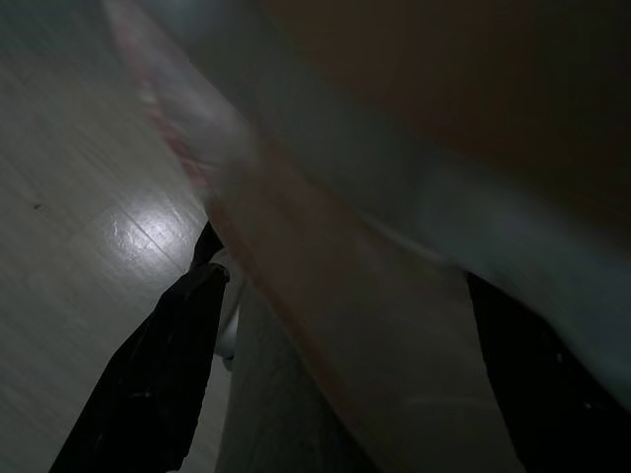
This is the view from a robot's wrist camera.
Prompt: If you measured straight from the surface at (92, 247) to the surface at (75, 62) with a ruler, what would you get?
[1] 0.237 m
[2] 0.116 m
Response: 1

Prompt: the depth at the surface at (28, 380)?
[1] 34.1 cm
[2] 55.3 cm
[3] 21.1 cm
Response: 2

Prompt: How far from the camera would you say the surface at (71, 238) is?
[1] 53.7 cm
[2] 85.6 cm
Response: 1

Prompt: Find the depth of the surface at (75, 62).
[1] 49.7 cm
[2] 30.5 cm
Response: 1

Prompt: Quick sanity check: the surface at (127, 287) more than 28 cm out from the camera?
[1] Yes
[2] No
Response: 1

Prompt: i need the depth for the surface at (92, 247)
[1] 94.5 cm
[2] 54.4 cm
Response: 2

